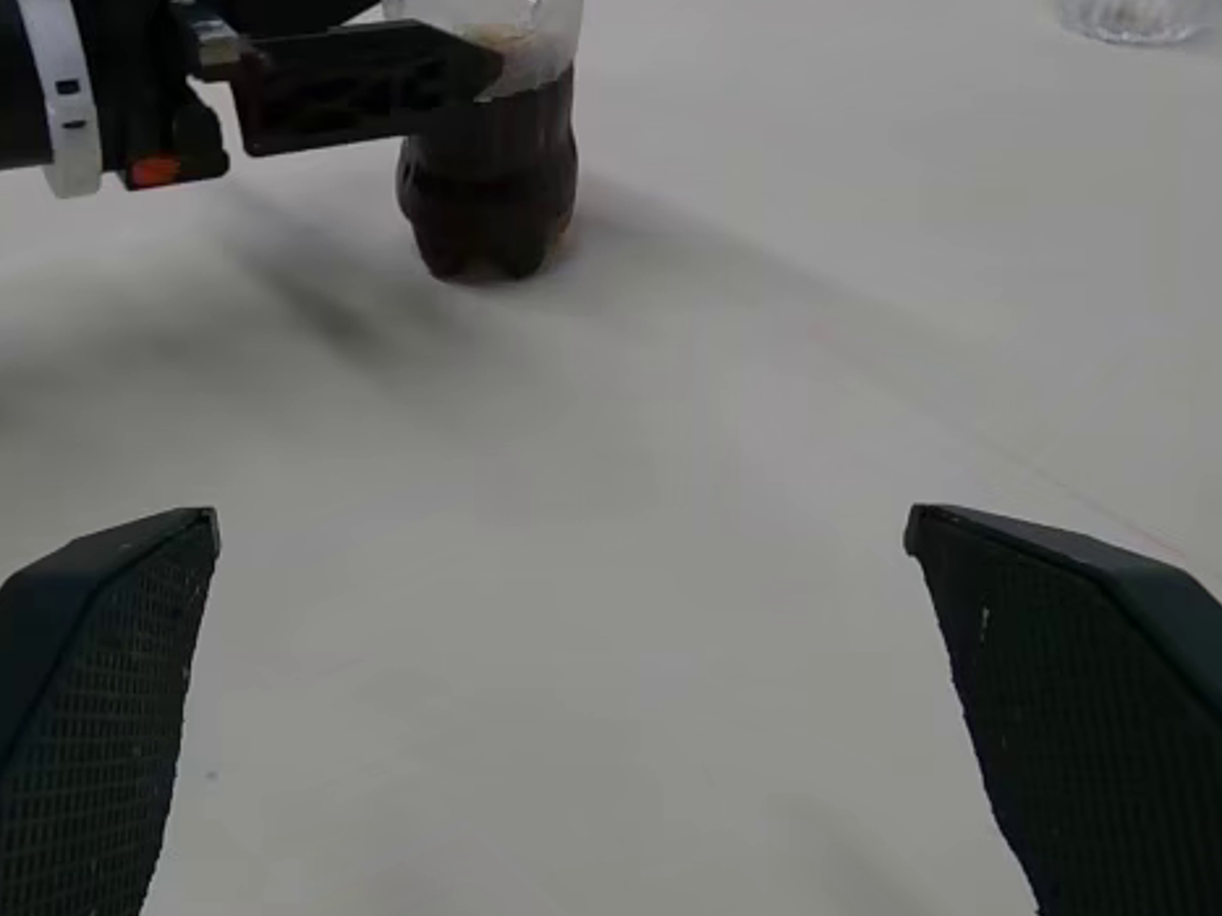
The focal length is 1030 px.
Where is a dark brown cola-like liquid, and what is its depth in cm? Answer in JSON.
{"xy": [488, 181], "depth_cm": 31.1}
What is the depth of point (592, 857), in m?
0.193
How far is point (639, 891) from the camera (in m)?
0.187
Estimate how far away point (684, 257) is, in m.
0.344
